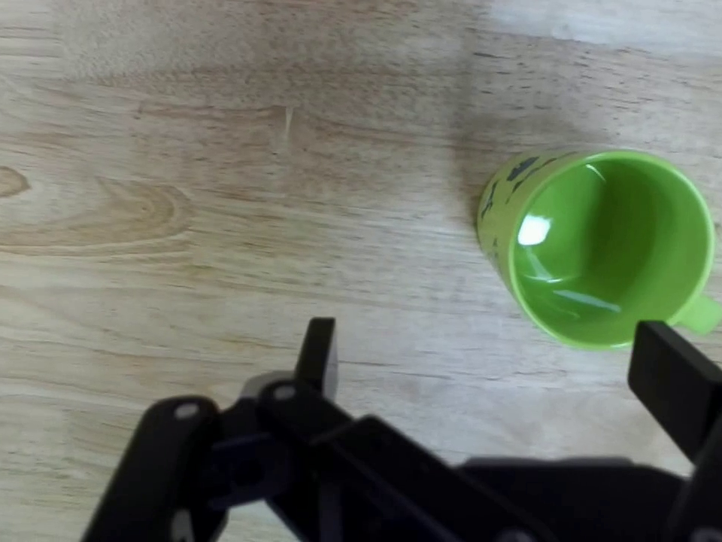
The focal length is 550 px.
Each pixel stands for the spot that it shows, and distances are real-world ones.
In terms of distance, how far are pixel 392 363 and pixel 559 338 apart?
0.13m

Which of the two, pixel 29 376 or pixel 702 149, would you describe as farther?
pixel 29 376

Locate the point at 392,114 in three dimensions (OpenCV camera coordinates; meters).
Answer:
(0.018, -0.087, 0.308)

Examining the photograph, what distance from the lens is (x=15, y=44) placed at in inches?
12.25

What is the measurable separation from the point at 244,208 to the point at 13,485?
25.5 centimetres

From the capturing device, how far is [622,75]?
0.972 feet

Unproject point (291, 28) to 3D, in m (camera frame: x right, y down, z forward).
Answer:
(-0.037, -0.131, 0.301)

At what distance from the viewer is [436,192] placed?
1.043 feet

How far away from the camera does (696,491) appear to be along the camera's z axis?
0.08 meters

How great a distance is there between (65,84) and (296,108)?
0.423 feet

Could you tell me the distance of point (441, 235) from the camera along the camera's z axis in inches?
12.76

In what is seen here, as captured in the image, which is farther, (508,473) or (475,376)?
(475,376)

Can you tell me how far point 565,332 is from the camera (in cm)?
24.3

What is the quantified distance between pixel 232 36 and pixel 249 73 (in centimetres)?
2.0

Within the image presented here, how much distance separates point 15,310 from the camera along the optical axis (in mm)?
352

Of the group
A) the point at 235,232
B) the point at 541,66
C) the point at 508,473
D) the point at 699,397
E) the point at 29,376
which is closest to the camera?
the point at 508,473

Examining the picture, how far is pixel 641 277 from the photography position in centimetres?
26.2

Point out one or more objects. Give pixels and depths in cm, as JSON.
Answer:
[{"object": "cup", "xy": [607, 242], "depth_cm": 30.4}]
